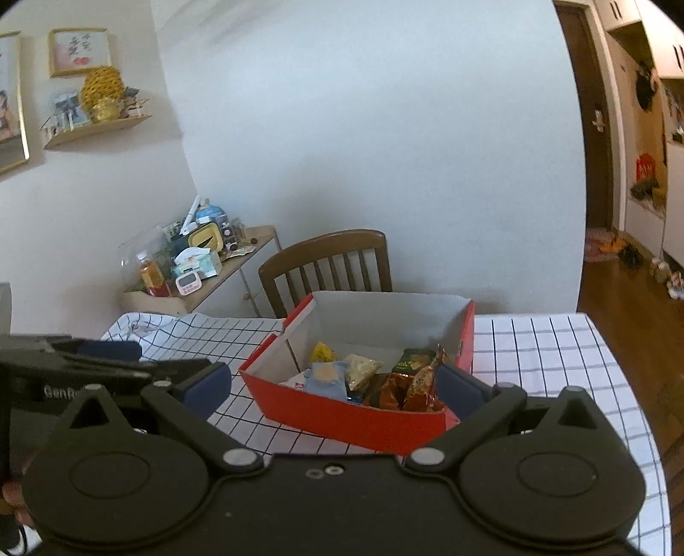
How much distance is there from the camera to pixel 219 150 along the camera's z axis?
119.9 centimetres

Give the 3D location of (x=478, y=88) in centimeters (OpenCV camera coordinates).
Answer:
(47.7, -67.4, 82.4)

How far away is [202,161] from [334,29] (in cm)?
79.1

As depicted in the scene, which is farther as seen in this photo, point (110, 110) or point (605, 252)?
point (605, 252)

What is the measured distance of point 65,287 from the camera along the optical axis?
717mm

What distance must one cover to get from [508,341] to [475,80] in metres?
0.875

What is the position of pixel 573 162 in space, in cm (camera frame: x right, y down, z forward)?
(85.3, -45.8, 82.8)

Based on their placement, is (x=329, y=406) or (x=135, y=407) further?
(x=329, y=406)

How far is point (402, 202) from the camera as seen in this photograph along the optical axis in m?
1.121

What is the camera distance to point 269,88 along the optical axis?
101.8 centimetres

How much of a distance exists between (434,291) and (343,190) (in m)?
0.543

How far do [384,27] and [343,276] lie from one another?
931mm

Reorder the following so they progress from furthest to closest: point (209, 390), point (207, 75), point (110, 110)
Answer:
point (207, 75), point (110, 110), point (209, 390)

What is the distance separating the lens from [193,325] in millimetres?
785

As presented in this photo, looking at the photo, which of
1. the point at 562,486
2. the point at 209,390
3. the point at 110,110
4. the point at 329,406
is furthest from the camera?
the point at 110,110

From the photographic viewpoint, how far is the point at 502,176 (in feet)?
3.139

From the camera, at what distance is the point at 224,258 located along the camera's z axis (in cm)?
114.0

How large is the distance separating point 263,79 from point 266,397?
1.135 meters

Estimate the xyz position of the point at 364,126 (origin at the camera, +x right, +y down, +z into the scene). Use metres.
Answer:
(0.106, -0.579, 1.013)

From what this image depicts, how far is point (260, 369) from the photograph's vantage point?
444 mm

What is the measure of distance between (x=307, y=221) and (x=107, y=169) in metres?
0.821

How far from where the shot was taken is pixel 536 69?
0.710 m
